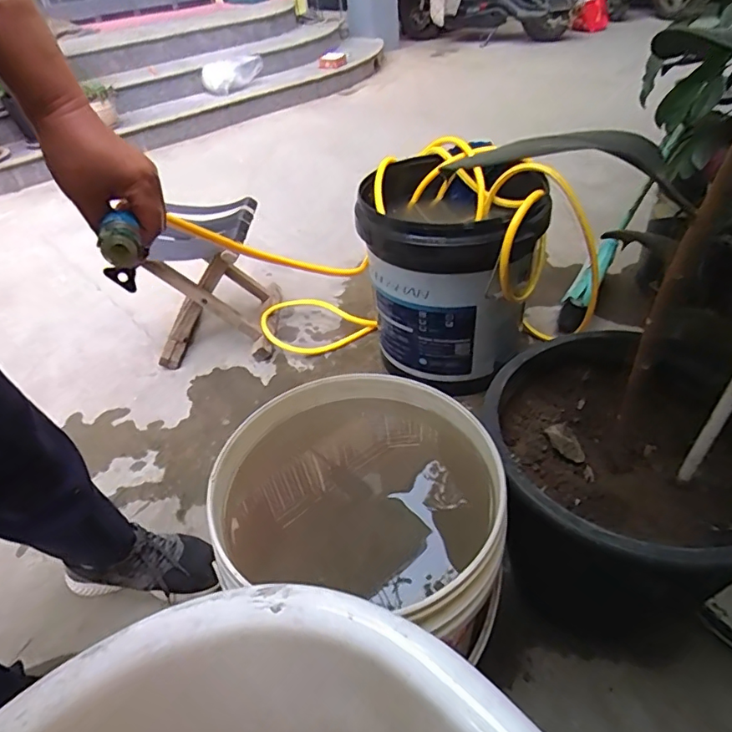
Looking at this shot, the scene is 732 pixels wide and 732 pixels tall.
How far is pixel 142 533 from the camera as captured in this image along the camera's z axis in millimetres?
815

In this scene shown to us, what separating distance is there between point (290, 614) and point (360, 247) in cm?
146.9

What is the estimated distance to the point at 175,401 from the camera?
3.919 feet

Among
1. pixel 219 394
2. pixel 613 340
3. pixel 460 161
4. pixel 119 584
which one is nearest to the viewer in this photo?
pixel 613 340

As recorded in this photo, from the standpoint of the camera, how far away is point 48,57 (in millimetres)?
393

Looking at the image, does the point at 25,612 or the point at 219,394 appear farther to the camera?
the point at 219,394

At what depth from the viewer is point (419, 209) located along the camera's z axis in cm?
112.8

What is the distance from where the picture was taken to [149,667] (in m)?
0.36

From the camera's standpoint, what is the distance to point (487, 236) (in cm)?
85.4

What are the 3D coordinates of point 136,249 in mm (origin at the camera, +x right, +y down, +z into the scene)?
(-191, -97, 426)

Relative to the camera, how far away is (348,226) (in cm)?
183.8

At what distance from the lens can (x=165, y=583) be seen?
794mm

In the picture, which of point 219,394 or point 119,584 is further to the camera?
point 219,394

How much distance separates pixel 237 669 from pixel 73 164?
1.378 ft

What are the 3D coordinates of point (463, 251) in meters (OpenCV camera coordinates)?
(0.168, -0.197, 0.876)

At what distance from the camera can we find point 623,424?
656 mm

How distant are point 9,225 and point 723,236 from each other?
2465 mm

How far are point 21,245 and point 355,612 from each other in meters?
2.24

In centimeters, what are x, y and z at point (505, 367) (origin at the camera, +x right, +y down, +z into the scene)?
(18.0, 0.1, 65.5)

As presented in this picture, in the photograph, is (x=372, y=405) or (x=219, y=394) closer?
(x=372, y=405)

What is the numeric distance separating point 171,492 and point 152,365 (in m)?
0.42

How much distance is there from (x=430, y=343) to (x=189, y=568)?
58.6 centimetres

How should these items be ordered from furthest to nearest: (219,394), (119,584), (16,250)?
(16,250)
(219,394)
(119,584)
